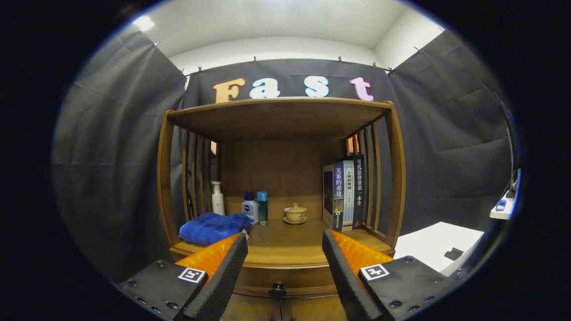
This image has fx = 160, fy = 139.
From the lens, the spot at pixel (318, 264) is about 0.271 m away.
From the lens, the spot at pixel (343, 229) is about 0.448 m away.
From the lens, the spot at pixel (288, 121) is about 0.450 m away.
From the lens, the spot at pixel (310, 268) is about 0.265 m away.
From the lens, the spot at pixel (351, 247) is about 0.099 m away.
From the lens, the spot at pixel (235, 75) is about 1.125 m away.
